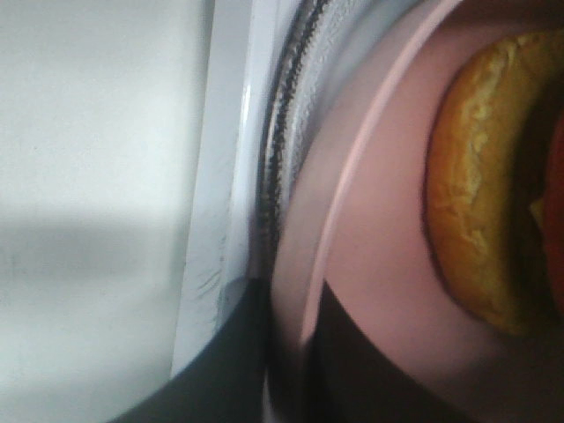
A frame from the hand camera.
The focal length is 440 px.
The picture puts the burger seen at 480,185 at a depth of 12.7 centimeters.
The estimated depth of the pink plate seen at 379,229 from the camera is 13.5 centimeters.
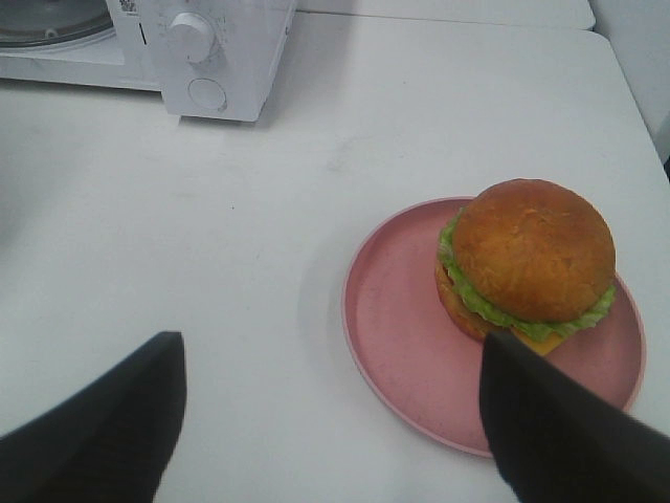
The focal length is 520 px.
The picture puts the surface at 107,209 at a depth of 46.0 centimeters.
The estimated depth of the pink plate seen at 409,335 from the camera is 37.6 centimeters.
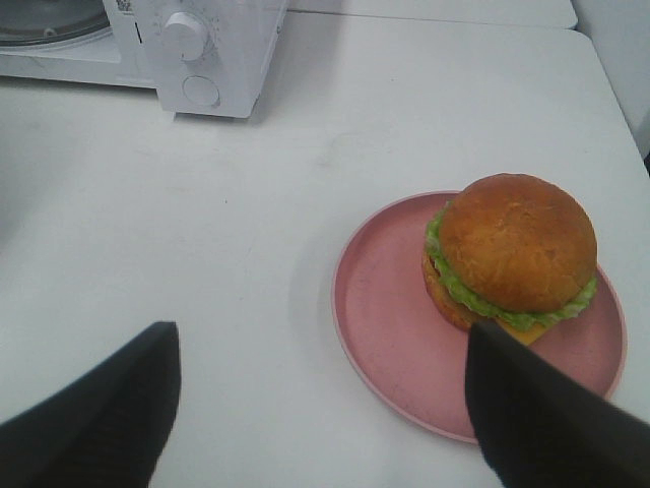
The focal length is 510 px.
The picture puts the pink plate seen at 386,315 at a depth of 38.1 centimeters.
The estimated depth of the surface at 171,340 from the camera is 11.0 centimeters.
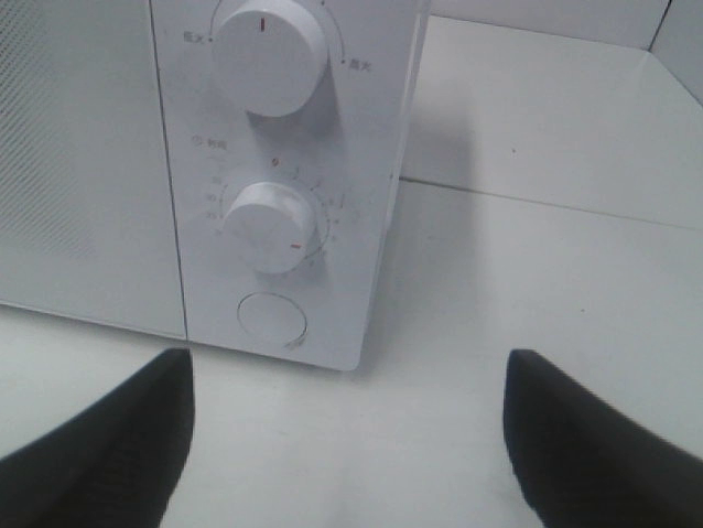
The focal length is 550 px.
The picture puts the surface at 498,418 at a depth of 30.1 centimeters.
The estimated depth of the button seen at 271,320 from the camera is 27.6 centimeters.
